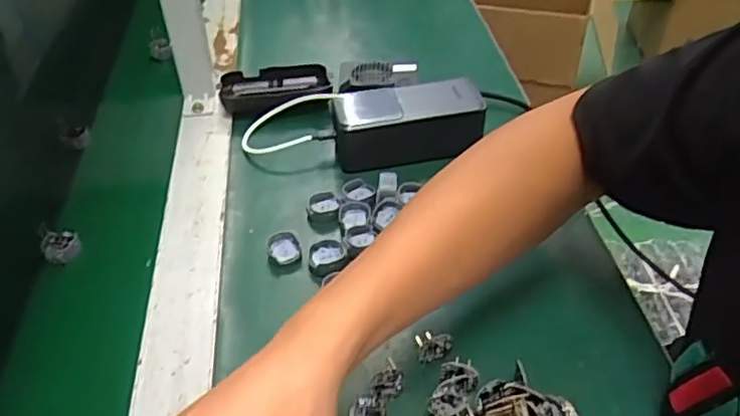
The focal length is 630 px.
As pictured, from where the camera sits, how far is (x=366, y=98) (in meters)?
0.54

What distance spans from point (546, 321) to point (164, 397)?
25.5 cm

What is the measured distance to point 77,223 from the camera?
0.51 meters

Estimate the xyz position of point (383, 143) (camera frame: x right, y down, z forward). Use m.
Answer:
(0.012, -0.056, 0.540)

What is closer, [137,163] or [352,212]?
[352,212]

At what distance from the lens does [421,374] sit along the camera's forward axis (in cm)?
40.4

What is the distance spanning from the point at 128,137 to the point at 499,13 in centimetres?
112.6

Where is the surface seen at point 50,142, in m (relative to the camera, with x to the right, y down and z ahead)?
(-0.307, -0.063, 0.605)

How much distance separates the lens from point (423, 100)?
0.54 metres

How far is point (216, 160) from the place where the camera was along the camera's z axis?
0.56 metres

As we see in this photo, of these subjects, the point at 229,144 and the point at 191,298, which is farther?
the point at 229,144

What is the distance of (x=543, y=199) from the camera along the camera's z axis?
1.198ft

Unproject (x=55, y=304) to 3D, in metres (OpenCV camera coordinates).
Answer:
(-0.235, 0.073, 0.472)

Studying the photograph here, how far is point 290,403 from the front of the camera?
11.27 inches

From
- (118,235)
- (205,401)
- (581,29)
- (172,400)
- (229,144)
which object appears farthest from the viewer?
(581,29)

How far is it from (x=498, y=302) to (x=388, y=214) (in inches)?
4.50

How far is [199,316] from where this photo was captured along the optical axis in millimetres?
443

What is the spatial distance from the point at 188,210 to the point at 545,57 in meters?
1.25

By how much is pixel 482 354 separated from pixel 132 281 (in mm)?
265

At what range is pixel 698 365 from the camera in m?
0.33

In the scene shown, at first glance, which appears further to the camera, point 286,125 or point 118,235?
point 286,125

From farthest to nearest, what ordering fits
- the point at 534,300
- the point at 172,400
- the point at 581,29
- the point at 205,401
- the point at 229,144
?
the point at 581,29 > the point at 229,144 > the point at 534,300 > the point at 172,400 > the point at 205,401

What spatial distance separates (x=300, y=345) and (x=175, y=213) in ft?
0.82
